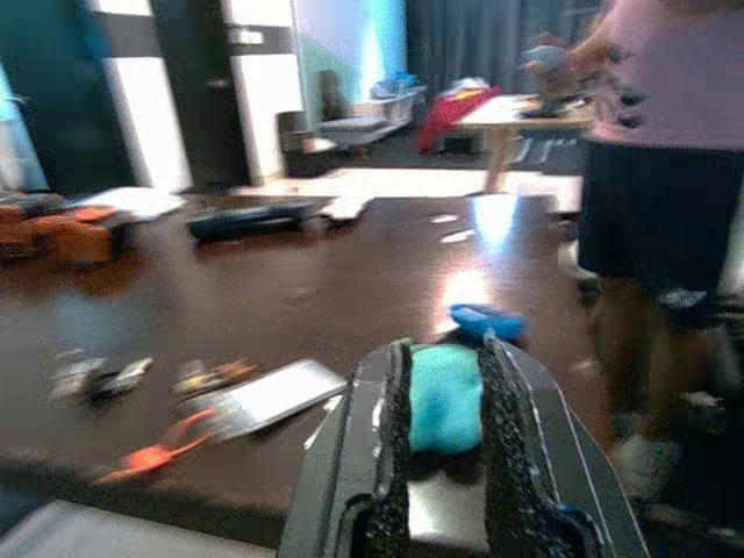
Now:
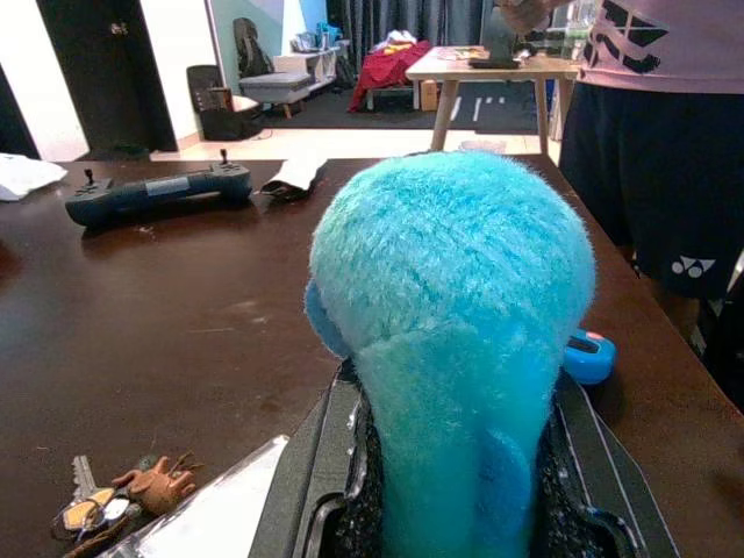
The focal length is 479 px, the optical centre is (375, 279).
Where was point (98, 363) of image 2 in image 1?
[207, 316]
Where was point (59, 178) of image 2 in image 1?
[179, 205]
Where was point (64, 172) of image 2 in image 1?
[182, 201]
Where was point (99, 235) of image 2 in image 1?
[206, 245]
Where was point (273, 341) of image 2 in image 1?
[312, 310]
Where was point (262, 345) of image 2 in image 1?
[305, 312]
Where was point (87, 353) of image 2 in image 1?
[201, 311]
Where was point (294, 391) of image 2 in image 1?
[320, 335]
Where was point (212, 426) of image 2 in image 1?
[270, 347]
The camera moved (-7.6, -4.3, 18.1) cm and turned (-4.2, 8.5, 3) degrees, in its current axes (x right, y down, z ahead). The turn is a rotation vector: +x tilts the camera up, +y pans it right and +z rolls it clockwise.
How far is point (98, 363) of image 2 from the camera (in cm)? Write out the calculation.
In image 1: (207, 316)
Lens distortion: small
Without the rotation = (207, 316) rotated by (4.2, -8.5, -3) degrees = (124, 293)
Shift in y = 293 - 363 = -70 px
Pixels from centre = 293 - 279 = 14 px
Depth = (focal length · move down - pixels from centre · move ahead) / shift = (479 · (-4.3) - 14 · 18.1) / (-70) = (-2059.7 - 253.4) / (-70) = -2313.1 / (-70) = 33.0 cm
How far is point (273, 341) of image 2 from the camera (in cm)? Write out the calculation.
In image 1: (312, 310)
Lens distortion: small
Without the rotation = (312, 310) rotated by (4.2, -8.5, -3) degrees = (239, 280)
Shift in y = 280 - 341 = -61 px
Pixels from centre = 280 - 279 = 1 px
Depth = (focal length · move down - pixels from centre · move ahead) / shift = (479 · (-4.3) - 1 · 18.1) / (-61) = (-2059.7 - 18.1) / (-61) = -2077.8 / (-61) = 34.1 cm
